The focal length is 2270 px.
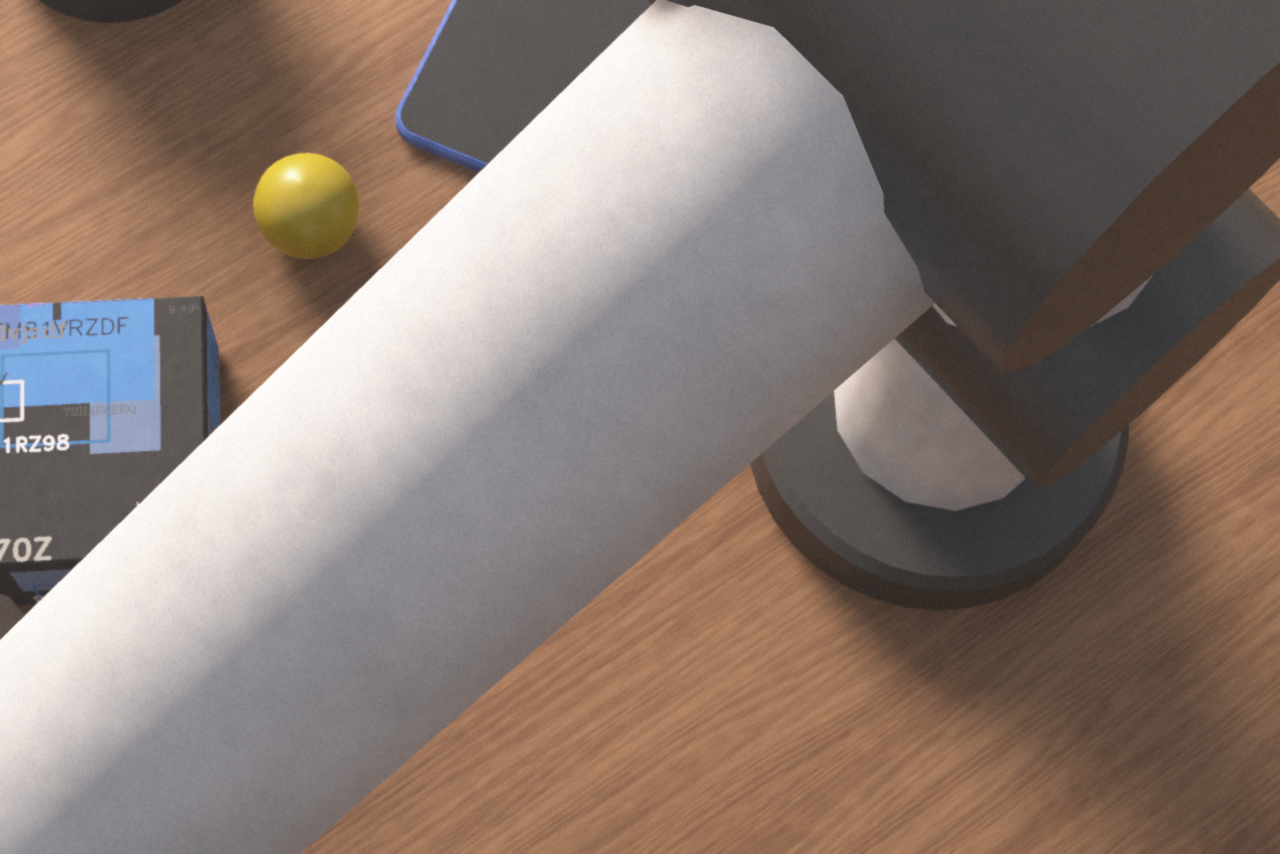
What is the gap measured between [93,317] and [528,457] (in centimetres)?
40.7

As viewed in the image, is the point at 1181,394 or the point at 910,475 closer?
the point at 910,475

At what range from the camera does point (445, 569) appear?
0.449m

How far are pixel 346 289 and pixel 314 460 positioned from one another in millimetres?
427

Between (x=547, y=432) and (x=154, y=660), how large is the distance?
10.0cm

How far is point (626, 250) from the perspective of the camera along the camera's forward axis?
0.424m

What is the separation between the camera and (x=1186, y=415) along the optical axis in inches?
34.51

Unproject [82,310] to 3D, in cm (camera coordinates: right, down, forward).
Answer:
(-19.7, -4.1, 80.5)

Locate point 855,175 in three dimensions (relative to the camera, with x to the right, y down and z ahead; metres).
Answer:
(0.039, -0.046, 0.412)

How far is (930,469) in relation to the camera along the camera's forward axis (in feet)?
2.575

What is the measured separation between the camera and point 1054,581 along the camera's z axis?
2.791 ft

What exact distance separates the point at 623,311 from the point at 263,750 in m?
0.123

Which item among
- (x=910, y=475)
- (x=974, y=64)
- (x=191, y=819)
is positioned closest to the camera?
(x=974, y=64)

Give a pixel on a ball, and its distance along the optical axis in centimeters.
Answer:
(306,205), 84.1 centimeters

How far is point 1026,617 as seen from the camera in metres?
0.845

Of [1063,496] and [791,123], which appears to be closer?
[791,123]

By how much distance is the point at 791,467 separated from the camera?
822mm

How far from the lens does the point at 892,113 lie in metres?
0.399
